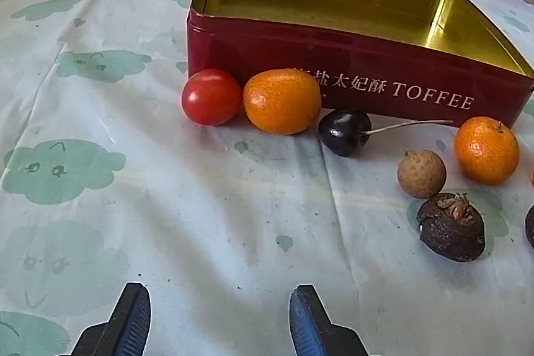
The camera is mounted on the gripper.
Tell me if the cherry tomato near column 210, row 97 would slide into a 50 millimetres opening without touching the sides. Yes.
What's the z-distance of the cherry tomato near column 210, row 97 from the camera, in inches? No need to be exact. Looks like 7 inches.
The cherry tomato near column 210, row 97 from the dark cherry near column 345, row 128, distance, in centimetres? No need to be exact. 7 centimetres or so.
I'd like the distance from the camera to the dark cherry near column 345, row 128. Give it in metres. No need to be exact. Roughly 0.18 metres.
